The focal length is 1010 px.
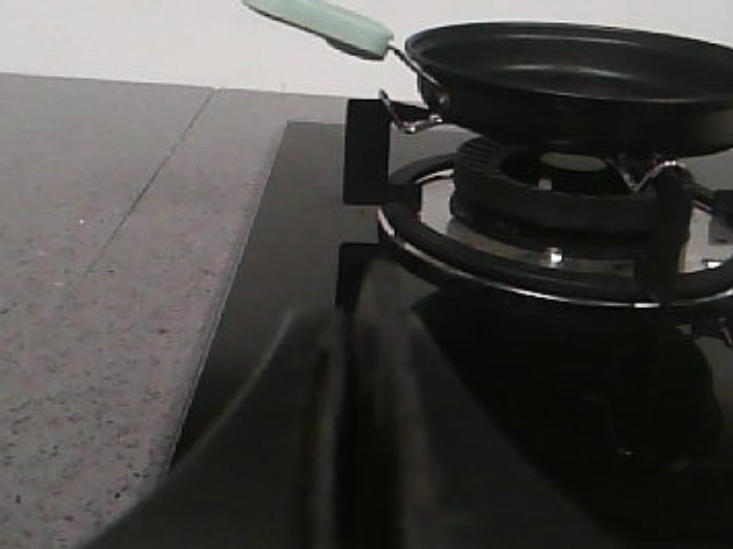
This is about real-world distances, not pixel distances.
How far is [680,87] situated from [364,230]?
0.17 metres

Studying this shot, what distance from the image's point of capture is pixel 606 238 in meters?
0.42

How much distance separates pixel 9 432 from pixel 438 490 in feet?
0.83

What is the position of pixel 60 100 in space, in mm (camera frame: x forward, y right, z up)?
(672, -205, 117)

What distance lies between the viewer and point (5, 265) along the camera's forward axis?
1.369 ft

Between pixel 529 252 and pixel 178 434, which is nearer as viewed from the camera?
pixel 178 434

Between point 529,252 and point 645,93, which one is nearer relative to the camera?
point 529,252

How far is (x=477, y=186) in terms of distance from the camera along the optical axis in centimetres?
44.3

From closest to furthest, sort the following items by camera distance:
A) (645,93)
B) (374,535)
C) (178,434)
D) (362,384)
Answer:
1. (374,535)
2. (362,384)
3. (178,434)
4. (645,93)

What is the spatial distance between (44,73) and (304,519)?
2.321ft

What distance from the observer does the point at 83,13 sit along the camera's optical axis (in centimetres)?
70.6

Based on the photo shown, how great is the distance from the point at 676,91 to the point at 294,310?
22.4 cm

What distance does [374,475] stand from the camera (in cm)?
10.3

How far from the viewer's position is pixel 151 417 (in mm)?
318

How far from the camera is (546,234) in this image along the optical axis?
427 mm

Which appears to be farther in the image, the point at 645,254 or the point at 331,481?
the point at 645,254

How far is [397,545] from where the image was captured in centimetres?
8.3

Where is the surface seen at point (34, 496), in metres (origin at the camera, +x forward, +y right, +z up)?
(0.279, -0.088, -0.058)

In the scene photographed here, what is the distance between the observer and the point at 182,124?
0.63 metres

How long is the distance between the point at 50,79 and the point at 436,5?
282 mm

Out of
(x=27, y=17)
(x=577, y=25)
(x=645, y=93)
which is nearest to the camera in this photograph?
(x=645, y=93)

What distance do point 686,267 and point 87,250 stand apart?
0.829 ft

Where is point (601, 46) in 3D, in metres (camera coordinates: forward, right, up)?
(0.513, 0.122, 0.117)
